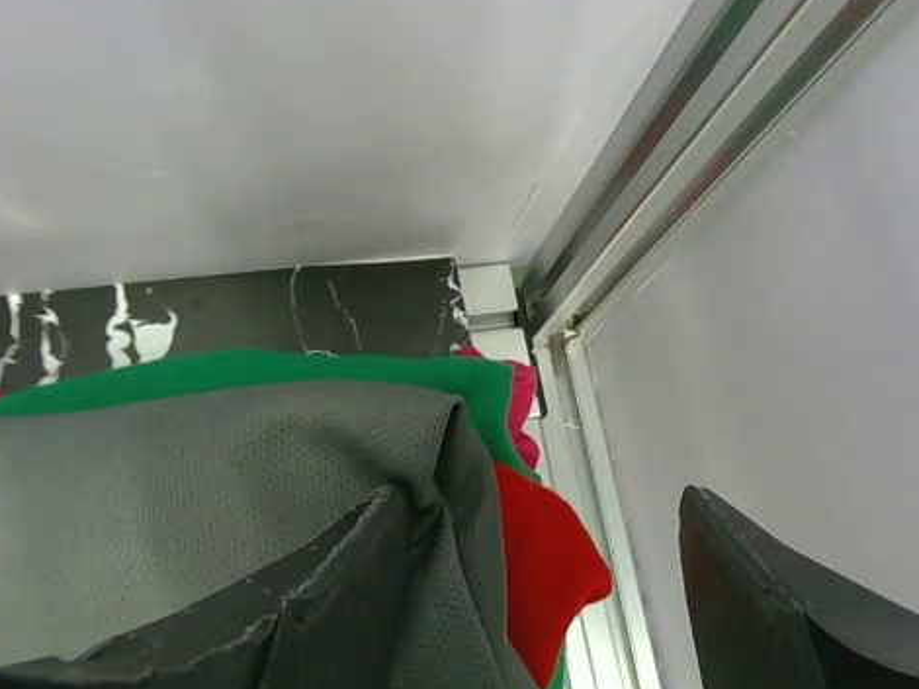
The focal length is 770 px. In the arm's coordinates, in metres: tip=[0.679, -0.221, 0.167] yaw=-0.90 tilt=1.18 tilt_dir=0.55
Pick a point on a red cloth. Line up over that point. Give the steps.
Red cloth: at (558, 574)
Where the gripper would land: (499, 531)
Gap right in the picture: about 0.014 m
Gap up in the picture: about -0.010 m
Picture right, in the arm's axes = (cos(yaw), sin(yaw)) = (cos(-0.90), sin(-0.90)) = (0.622, -0.783)
Picture up, in the arm's axes = (-sin(yaw), cos(yaw)) = (0.783, 0.622)
Move = gap right * picture right + gap up * picture up = 0.014 * (0.622, -0.783) + (-0.010) * (0.783, 0.622) = (0.001, -0.017) m
New position = tip + move = (0.679, -0.221) + (0.001, -0.017) = (0.680, -0.238) m
Distance to move = sqrt(0.001^2 + (-0.017)^2) = 0.017 m
Already lined up (within 0.02 m)? 0.017 < 0.02, so yes
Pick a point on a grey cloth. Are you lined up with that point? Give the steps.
Grey cloth: at (71, 525)
Where the gripper would land: (499, 531)
Gap right in the picture: about -0.093 m
Gap up in the picture: about -0.001 m
Picture right, in the arm's axes = (cos(yaw), sin(yaw)) = (cos(-0.90), sin(-0.90)) = (0.622, -0.783)
Picture up, in the arm's axes = (-sin(yaw), cos(yaw)) = (0.783, 0.622)
Move = gap right * picture right + gap up * picture up = -0.093 * (0.622, -0.783) + (-0.001) * (0.783, 0.622) = (-0.059, 0.072) m
New position = tip + move = (0.679, -0.221) + (-0.059, 0.072) = (0.620, -0.149) m
Distance to move = sqrt((-0.059)^2 + 0.072^2) = 0.093 m
Lined up (within 0.02 m)? 0.093 >= 0.02, so no
